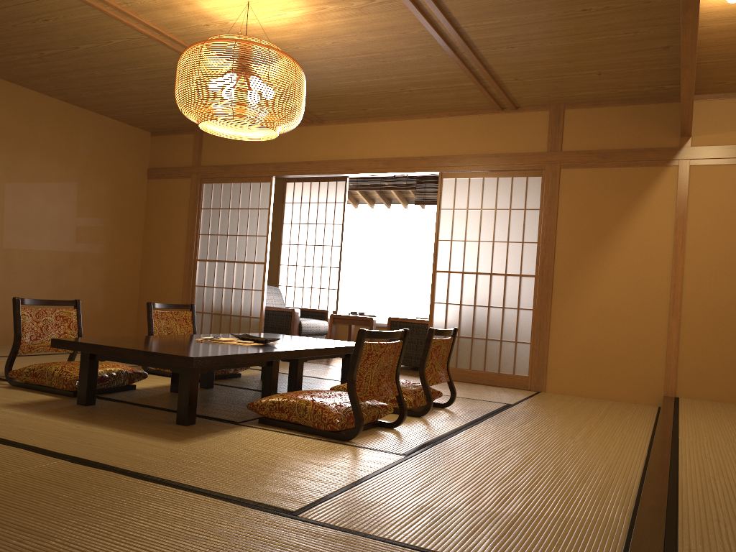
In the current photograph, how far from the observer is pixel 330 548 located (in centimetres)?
175

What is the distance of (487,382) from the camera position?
5.73 m

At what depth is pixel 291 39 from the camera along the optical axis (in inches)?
179

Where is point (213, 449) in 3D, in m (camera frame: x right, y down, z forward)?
(-0.66, 0.69, 2.72)

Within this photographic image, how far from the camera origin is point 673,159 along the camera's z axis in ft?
16.8

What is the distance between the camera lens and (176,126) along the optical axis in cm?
728

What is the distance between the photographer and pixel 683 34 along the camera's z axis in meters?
3.29

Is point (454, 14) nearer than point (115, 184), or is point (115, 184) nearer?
point (454, 14)

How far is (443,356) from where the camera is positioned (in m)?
4.05

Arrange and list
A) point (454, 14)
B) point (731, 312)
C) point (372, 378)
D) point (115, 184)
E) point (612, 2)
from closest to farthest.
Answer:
point (372, 378)
point (612, 2)
point (454, 14)
point (731, 312)
point (115, 184)

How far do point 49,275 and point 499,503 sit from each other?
5748 mm

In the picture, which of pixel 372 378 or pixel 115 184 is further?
pixel 115 184

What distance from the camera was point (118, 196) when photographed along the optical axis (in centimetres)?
727

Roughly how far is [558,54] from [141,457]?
148 inches

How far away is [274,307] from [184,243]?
1.30 meters

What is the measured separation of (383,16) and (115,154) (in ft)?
14.1

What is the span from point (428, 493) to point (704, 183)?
3.97 metres

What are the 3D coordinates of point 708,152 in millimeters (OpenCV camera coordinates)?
(2674, -1069, 5008)

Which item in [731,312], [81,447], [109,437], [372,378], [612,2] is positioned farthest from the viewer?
[731,312]

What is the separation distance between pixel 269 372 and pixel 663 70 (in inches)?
139

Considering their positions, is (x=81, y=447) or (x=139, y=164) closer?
(x=81, y=447)

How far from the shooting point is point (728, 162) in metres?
4.96

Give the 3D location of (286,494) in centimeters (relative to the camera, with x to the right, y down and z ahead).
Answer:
(-28, 70, 218)
